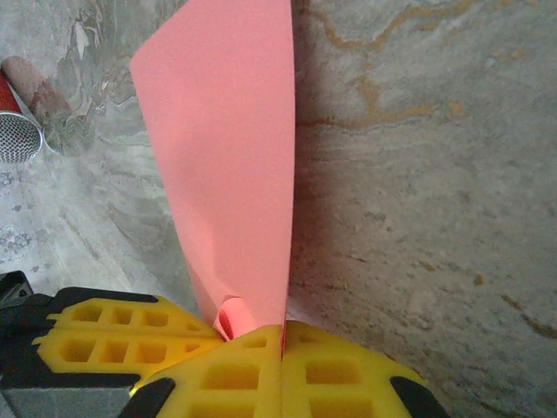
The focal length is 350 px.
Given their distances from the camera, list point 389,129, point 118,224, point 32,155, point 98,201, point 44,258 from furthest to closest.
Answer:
point 44,258 → point 32,155 → point 98,201 → point 118,224 → point 389,129

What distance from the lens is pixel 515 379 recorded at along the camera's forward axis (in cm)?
6.2

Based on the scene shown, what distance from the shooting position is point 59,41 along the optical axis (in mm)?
227

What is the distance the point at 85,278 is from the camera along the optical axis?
347 millimetres

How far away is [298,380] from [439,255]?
1.41 inches

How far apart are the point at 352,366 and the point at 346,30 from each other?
0.226 ft

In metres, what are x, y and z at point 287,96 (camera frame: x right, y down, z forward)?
(0.002, -0.028, 0.086)

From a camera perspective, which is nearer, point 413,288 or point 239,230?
point 413,288

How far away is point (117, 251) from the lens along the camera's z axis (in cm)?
23.6

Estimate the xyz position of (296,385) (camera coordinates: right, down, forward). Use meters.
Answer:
(0.003, 0.032, 0.061)

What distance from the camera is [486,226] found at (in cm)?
5.9

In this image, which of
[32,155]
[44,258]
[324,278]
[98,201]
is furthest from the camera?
[44,258]

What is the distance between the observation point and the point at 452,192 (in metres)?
0.062

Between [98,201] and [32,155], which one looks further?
[32,155]

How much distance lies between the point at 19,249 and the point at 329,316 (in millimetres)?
712

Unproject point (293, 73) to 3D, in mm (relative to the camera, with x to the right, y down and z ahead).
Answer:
(4, -33, 83)

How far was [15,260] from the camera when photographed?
2.007 ft

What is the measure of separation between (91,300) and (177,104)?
0.086 meters

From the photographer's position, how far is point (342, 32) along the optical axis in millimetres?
72

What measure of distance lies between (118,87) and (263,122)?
0.365ft

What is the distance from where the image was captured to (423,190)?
0.066 m

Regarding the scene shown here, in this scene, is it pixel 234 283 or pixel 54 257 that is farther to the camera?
pixel 54 257

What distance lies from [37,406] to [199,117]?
99mm
